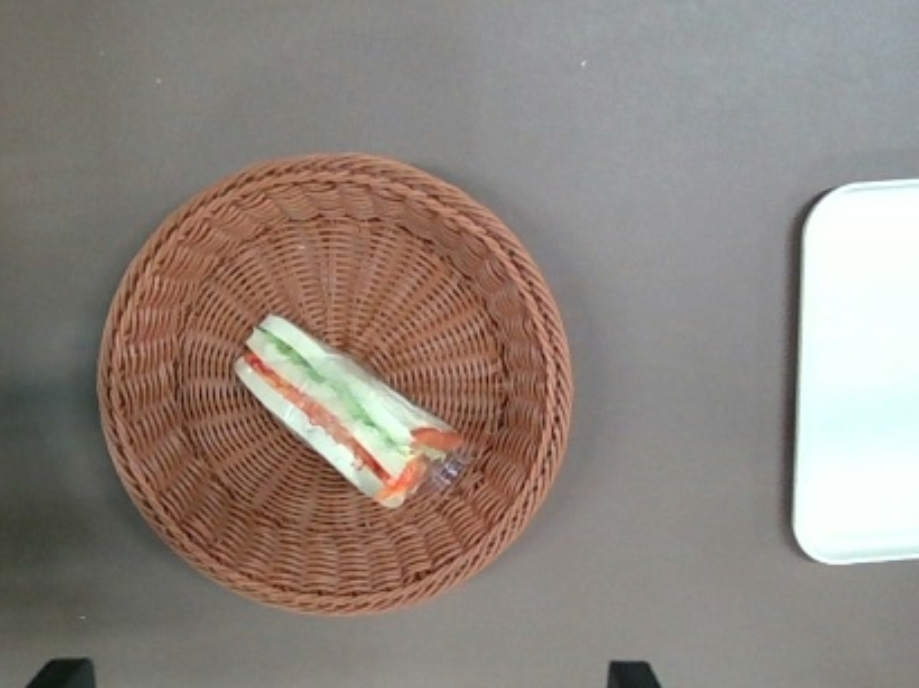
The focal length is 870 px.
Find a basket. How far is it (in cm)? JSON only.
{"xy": [379, 258], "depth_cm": 55.7}
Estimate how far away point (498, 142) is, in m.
0.555
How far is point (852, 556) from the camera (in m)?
0.622
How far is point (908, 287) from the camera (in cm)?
57.7
